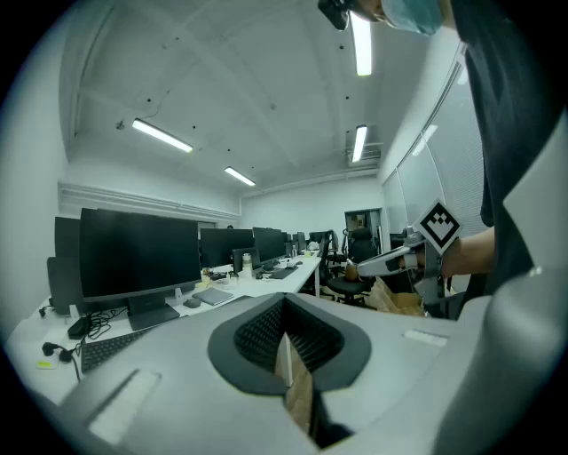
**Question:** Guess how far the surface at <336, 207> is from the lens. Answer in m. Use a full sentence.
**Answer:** The surface at <336, 207> has a depth from the camera of 4.02 meters.

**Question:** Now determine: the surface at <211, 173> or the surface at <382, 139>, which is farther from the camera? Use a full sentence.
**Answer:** Of the surface at <211, 173> and the surface at <382, 139>, the more remote from the camera is the surface at <211, 173>.

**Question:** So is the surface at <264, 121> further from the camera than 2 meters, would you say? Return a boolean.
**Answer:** true

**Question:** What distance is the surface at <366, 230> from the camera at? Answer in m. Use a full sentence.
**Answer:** The distance from the camera to the surface at <366, 230> is 1.65 meters.

